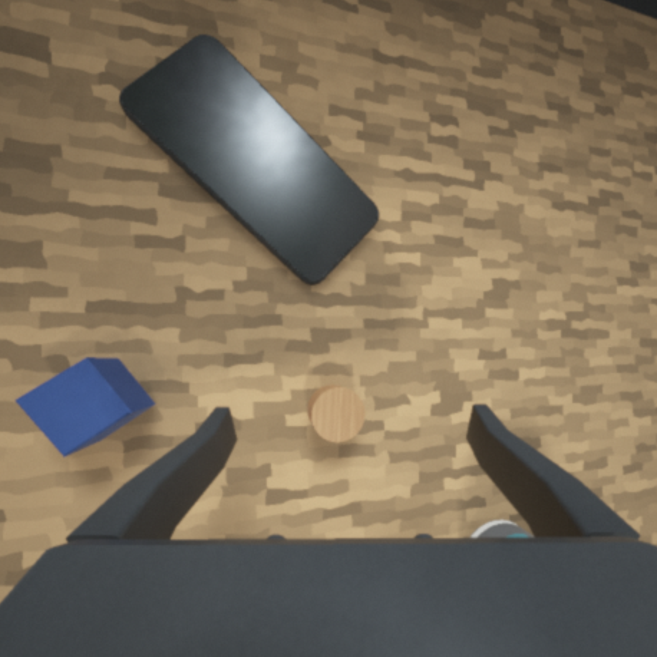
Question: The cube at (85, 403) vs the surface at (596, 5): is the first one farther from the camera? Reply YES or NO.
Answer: NO

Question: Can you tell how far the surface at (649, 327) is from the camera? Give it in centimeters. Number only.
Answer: 26.1

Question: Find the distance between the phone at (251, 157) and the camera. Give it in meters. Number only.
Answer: 0.205

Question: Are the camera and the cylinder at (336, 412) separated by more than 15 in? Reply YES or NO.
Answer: NO

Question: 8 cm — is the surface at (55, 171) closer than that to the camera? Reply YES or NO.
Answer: NO

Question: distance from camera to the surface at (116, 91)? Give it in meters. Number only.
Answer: 0.203

